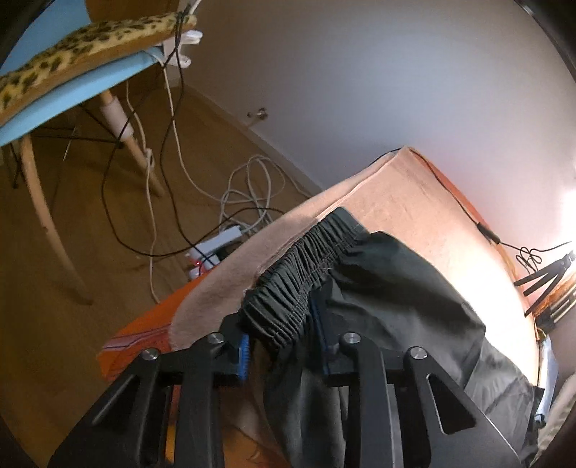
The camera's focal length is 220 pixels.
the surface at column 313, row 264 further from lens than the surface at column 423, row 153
No
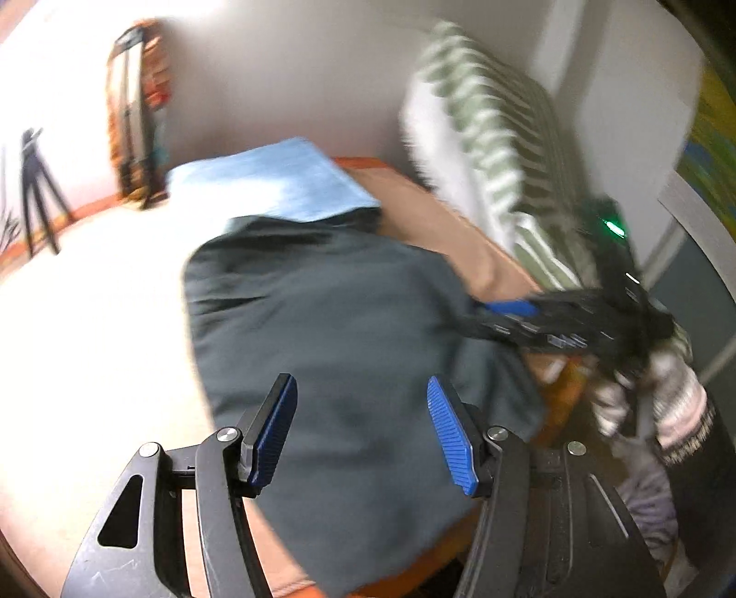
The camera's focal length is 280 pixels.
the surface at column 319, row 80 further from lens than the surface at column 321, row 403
Yes
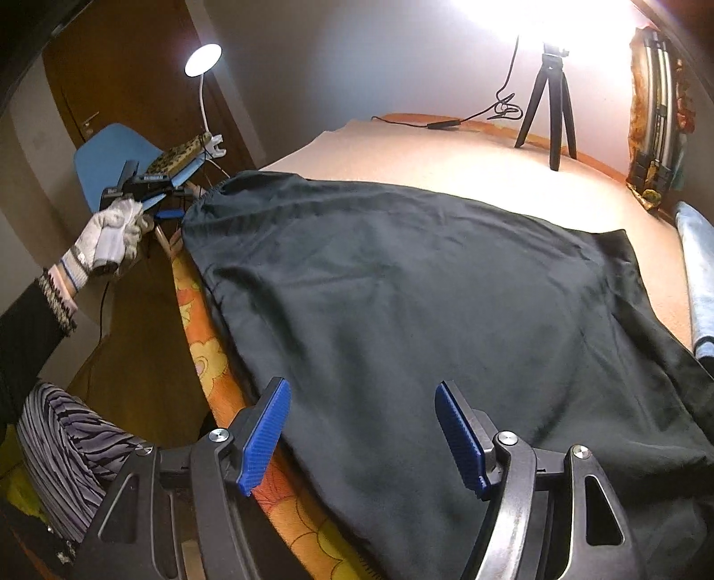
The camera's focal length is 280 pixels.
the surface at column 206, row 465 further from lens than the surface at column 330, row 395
No
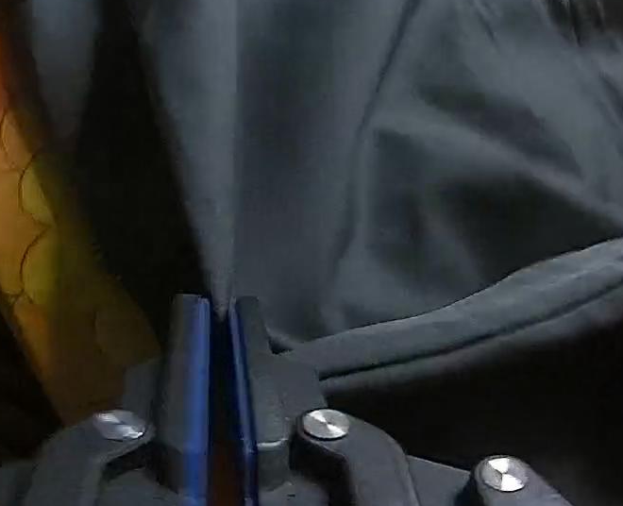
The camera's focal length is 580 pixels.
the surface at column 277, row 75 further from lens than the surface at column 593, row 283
Yes
